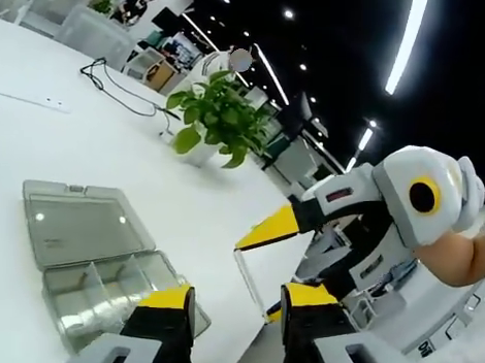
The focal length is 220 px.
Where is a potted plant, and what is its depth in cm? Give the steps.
Location: (221, 119)
Endpoints: (173, 146), (251, 106)
Span in the image = sqrt((251 - 173)**2 + (146 - 106)**2) = 88 px
True span ~ 26.6 cm
Depth = focal length * true span / span in the image = 220 * 26.6 / 88 = 66.5 cm
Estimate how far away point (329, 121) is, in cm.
484.9
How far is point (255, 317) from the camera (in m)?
0.36
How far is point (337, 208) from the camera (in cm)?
15.1
